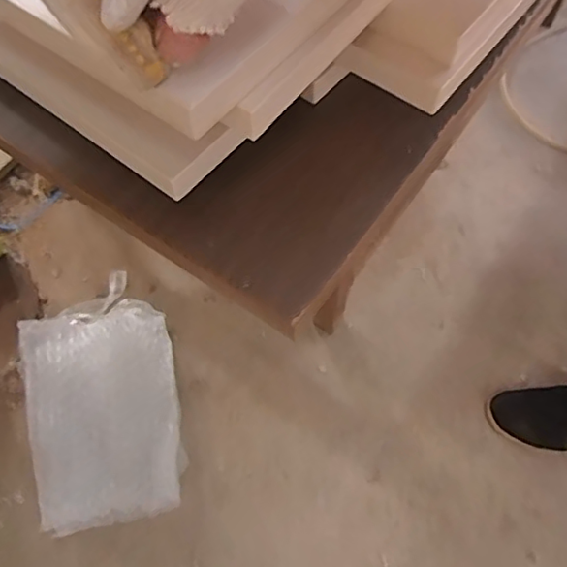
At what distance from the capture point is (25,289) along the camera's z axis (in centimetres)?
102.2

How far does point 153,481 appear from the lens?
85.3 centimetres

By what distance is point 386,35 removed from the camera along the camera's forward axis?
0.311 metres

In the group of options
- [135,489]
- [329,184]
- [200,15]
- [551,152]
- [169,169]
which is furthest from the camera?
[551,152]

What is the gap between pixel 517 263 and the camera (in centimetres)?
105.0

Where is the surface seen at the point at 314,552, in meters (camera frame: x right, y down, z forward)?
(0.047, 0.407, 0.863)

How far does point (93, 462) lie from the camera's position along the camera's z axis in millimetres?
865

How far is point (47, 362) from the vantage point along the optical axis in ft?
3.045

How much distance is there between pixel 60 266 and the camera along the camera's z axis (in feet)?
3.415

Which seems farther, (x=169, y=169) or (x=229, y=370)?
(x=229, y=370)

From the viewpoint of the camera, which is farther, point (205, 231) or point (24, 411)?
point (24, 411)

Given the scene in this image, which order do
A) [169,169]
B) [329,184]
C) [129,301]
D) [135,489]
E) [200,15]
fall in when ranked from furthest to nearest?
[129,301] → [135,489] → [329,184] → [169,169] → [200,15]

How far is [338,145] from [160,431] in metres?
0.671

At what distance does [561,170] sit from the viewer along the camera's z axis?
1125 mm

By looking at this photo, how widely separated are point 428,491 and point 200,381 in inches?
16.11

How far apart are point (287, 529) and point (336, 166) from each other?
2.327 ft

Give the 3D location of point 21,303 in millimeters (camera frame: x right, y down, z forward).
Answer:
(-461, 36, 1010)

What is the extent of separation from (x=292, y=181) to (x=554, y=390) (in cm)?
75.6

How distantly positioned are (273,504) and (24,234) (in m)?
0.669

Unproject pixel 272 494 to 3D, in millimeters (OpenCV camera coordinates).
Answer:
(-17, 333, 902)

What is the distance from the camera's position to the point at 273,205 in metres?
0.324

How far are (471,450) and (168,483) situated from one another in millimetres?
475

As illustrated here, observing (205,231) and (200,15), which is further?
(205,231)
